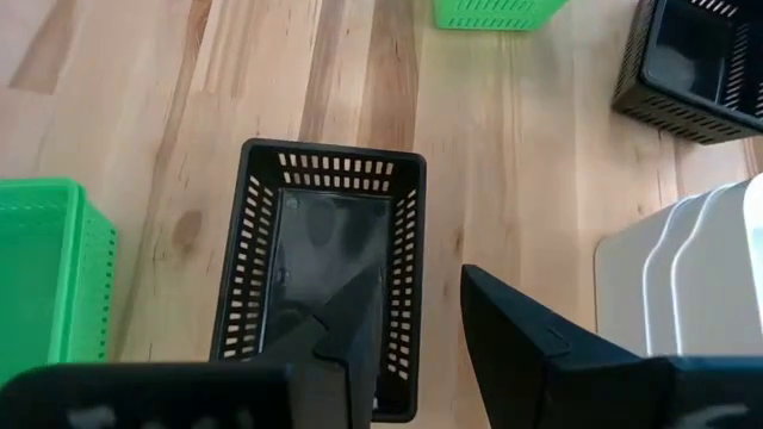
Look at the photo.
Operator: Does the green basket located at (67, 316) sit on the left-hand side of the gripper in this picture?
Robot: yes
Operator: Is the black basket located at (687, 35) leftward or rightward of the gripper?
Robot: The black basket located at (687, 35)? right.
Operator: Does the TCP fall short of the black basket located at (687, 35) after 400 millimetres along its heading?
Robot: no
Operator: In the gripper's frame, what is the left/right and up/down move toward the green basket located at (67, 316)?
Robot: The in-plane displacement from the gripper axis to the green basket located at (67, 316) amounts to 176 millimetres to the left and 62 millimetres down.
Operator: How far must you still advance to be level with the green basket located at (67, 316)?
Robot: I'd say 72 millimetres.
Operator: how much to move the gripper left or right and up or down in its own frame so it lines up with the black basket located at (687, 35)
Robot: You'd move 265 millimetres to the right and 87 millimetres up.
